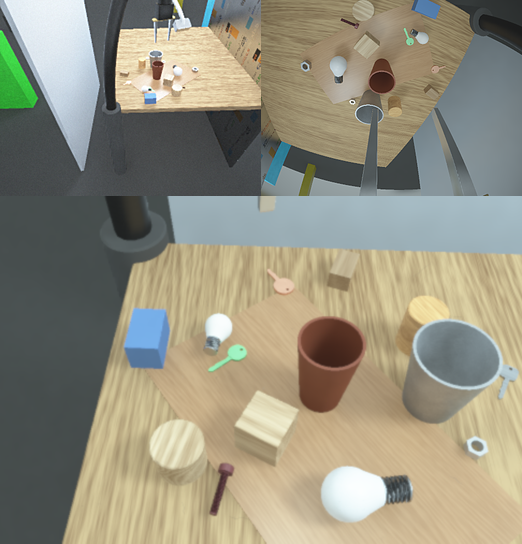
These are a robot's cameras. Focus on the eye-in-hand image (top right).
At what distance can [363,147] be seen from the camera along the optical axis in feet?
2.196

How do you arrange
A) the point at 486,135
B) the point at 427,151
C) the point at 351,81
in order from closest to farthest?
the point at 351,81
the point at 486,135
the point at 427,151

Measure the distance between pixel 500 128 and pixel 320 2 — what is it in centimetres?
75.7

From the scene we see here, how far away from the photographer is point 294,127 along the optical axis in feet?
1.830

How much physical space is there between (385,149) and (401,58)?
50.7 centimetres

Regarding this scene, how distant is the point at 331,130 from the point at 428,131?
689mm

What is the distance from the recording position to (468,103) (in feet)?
2.074

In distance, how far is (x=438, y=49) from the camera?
13.99 inches

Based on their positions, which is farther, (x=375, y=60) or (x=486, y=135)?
(x=486, y=135)

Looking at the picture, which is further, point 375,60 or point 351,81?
point 351,81

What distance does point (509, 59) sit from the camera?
1.309 ft

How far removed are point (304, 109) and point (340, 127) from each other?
17.9 centimetres

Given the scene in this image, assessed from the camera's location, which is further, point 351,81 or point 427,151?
point 427,151

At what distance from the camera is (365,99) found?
0.378 meters

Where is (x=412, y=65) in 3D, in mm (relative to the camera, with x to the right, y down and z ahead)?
(62, -97, 382)

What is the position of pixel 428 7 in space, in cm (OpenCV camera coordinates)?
(9.0, -20.5, 24.5)

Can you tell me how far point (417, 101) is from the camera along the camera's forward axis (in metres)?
0.478

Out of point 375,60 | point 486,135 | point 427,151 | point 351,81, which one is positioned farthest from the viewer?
point 427,151

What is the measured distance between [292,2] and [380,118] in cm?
44.1

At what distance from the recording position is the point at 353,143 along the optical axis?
0.640 m

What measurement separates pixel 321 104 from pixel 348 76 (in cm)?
18.0

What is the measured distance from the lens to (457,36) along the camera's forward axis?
331 millimetres

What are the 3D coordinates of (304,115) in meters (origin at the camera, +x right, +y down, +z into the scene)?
(-0.391, 0.087, 0.501)
